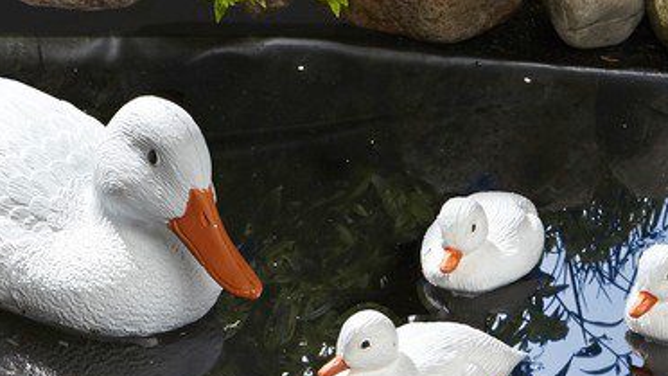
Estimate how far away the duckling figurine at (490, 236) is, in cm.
371.9
